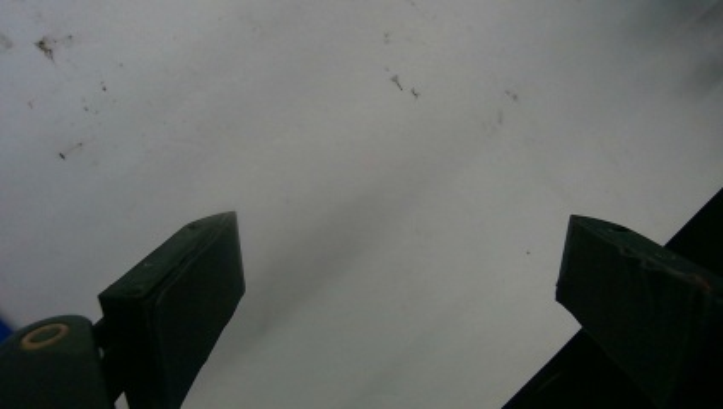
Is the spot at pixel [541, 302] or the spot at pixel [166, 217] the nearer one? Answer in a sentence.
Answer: The spot at pixel [166, 217] is nearer.
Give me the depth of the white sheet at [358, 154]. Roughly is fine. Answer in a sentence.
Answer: That's 0.17 metres.
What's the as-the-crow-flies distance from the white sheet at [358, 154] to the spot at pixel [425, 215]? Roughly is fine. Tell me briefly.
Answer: Estimated: 0.04 metres.
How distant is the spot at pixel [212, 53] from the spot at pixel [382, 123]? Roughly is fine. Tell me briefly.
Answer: approx 0.08 metres
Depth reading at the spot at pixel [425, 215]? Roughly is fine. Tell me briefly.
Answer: 0.18 metres.
